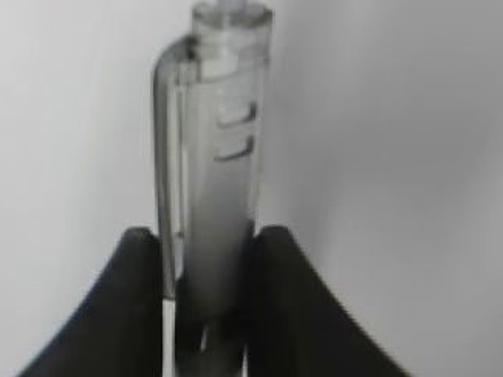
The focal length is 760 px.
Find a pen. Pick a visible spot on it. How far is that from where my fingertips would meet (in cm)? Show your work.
Where the fingertips would meet: at (209, 288), depth ~ 12.1 cm
Pen: at (217, 298), depth ~ 10.9 cm
Ahead = object depth - fingertip depth = 10.9 - 12.1 = -1.2 cm
Right of the fingertips ~ 0.1 cm
Down from the fingertips ~ -0.1 cm
Distance = sqrt(ahead**2 + right**2 + down**2) = sqrt((-1.2)**2 + 0.1**2 + (-0.1)**2) = 1.2 cm
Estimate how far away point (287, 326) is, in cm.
8.8
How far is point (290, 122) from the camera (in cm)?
18.9
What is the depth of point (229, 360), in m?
0.115
